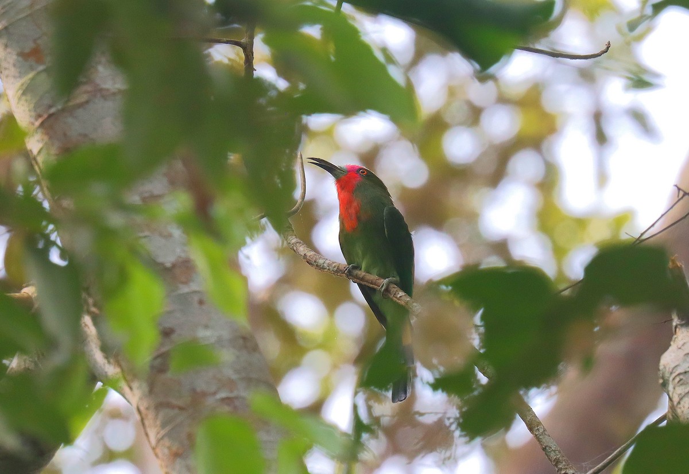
**depth from camera for the bare branch located at (341, 268)
Use centimeters. Digits only.**
99.9

**What's the range from the camera to the spot at pixel (171, 136) (centimeters)? Digits only.**
22.9

**Judge whether the spot at pixel (180, 121) lies more than 30 centimetres away from the camera. Return a boolean.**
false

**What distance is the spot at pixel (99, 279) from the camera at (centimeters)? Digits only.**
30.7

**Are the camera and the spot at pixel (336, 106) separated by more than 10 centimetres? Return a boolean.**
true

